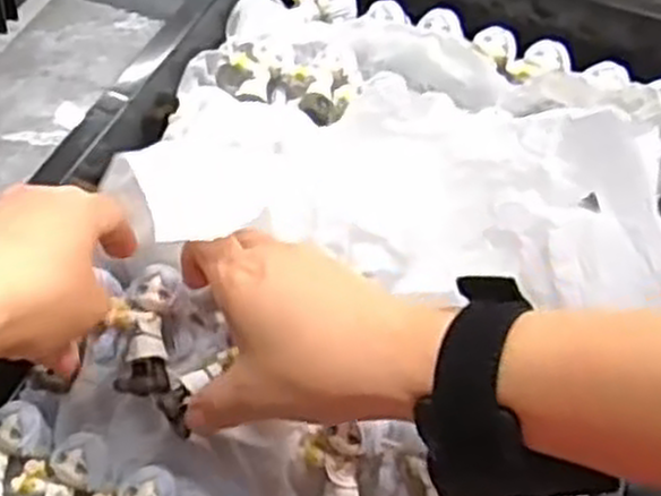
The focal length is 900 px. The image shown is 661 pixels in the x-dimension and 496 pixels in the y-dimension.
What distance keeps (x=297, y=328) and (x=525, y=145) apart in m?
0.14

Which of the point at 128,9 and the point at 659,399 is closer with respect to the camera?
the point at 659,399

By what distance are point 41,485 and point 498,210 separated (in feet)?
0.78

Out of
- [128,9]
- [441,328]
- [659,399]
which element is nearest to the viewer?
[659,399]

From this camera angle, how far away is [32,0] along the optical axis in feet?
2.13

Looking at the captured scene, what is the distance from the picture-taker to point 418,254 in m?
0.46

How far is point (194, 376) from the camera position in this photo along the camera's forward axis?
16.57 inches

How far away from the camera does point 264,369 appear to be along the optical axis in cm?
36.4

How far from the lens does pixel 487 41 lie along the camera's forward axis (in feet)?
1.91

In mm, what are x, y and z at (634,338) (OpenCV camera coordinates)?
(95, 27, 298)

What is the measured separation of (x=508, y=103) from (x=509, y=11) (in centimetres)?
9.1

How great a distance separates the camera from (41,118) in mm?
580

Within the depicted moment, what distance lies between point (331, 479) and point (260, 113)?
0.685 feet

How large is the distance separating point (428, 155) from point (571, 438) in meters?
0.22

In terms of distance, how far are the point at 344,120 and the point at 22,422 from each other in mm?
235

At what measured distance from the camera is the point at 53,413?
0.43 metres

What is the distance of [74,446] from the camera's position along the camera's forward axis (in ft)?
1.36

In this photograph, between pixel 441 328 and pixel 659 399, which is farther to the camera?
pixel 441 328

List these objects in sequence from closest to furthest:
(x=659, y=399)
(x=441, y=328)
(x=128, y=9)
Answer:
(x=659, y=399)
(x=441, y=328)
(x=128, y=9)

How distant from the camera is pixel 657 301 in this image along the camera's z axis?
1.198 ft

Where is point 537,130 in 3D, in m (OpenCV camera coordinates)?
(0.092, -0.053, 0.413)

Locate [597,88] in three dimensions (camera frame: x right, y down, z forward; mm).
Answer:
(154, -94, 537)

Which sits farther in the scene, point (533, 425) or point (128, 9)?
point (128, 9)
